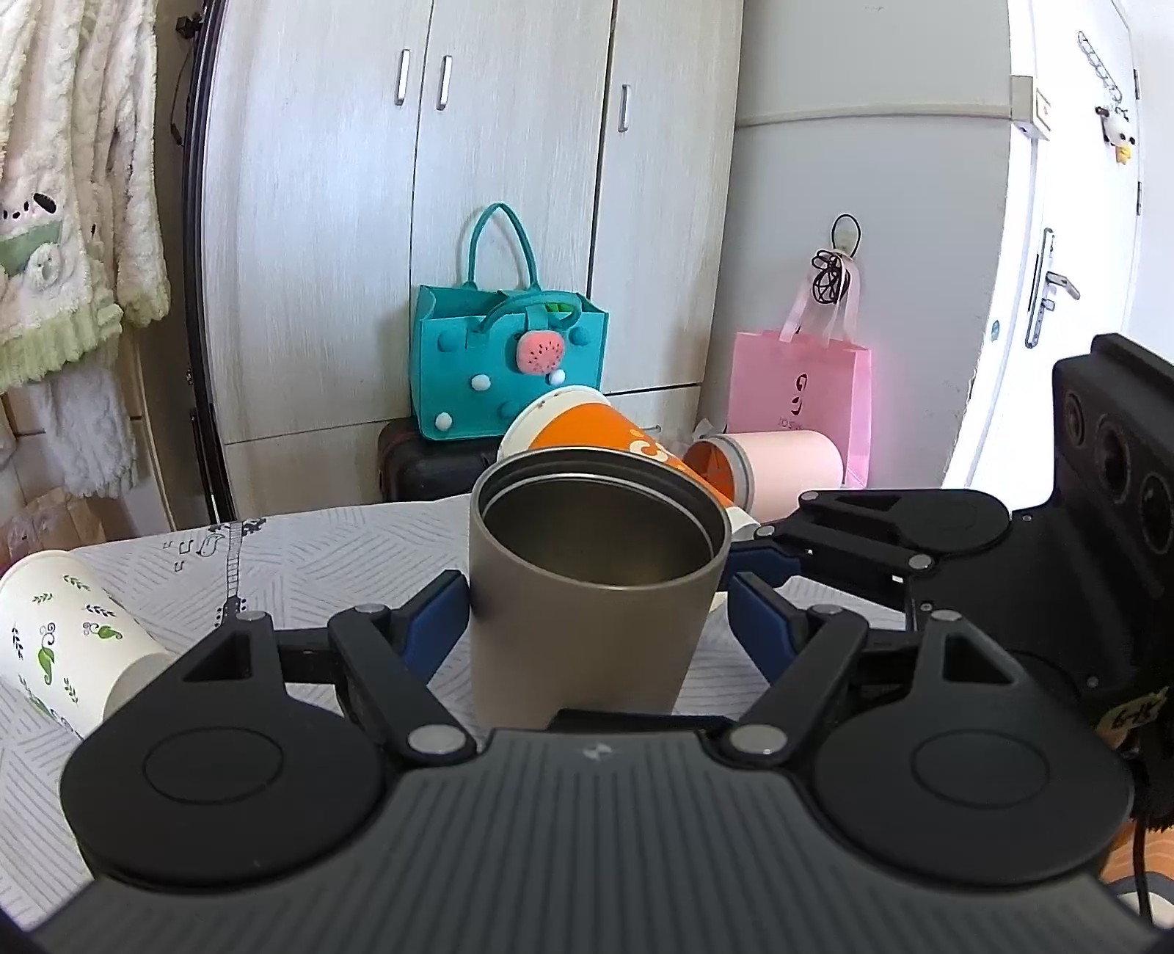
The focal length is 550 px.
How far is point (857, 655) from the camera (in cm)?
8.2
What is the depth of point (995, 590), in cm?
12.2
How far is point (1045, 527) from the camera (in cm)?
13.0
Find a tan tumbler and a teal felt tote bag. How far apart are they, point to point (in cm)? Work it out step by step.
Tan tumbler: at (596, 555), depth ≈ 18.2 cm
Teal felt tote bag: at (486, 352), depth ≈ 76.5 cm
Offset across the image ≈ 23.5 cm
Depth offset = 76.5 - 18.2 = 58.3 cm
Distance = sqrt(offset across the image^2 + depth offset^2) = sqrt(23.5^2 + 58.3^2) = 62.9 cm
